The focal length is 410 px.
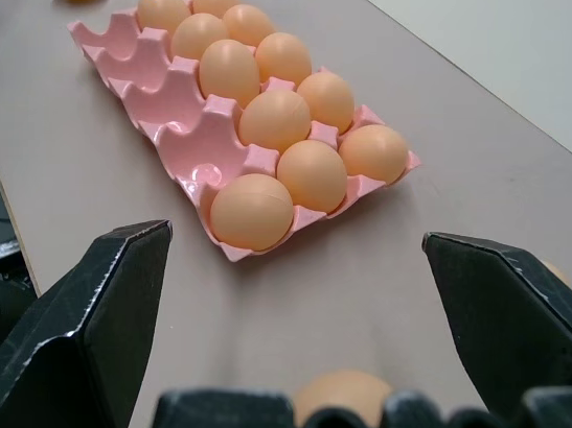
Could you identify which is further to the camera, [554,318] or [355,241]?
[355,241]

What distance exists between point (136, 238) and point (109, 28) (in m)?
0.290

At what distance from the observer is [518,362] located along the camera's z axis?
0.232ft

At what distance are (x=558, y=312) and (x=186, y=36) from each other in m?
0.271

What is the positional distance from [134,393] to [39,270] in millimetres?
160

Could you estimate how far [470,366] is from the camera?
8.6 cm

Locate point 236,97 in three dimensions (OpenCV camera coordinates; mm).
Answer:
(-31, -73, 257)

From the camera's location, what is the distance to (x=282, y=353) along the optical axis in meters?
0.189

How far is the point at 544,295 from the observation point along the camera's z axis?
66 mm

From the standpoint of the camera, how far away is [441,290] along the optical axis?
0.319 feet

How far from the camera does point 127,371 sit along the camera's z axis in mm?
69

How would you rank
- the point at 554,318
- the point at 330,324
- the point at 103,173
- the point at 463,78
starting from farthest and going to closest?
the point at 463,78 → the point at 103,173 → the point at 330,324 → the point at 554,318

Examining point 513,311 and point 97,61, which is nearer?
point 513,311

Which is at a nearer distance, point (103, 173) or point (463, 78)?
point (103, 173)

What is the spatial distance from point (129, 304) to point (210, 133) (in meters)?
0.182

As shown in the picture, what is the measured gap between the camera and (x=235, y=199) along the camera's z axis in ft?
0.648

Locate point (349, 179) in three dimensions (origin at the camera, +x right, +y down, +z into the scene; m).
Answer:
(0.036, -0.020, 0.236)

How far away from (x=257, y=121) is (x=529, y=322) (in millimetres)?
188

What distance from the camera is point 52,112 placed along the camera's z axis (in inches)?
10.77

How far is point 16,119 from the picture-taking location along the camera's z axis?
26.5 centimetres

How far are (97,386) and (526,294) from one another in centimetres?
6.8

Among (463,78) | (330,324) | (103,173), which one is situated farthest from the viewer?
(463,78)

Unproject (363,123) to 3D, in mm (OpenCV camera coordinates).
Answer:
(50, -58, 268)
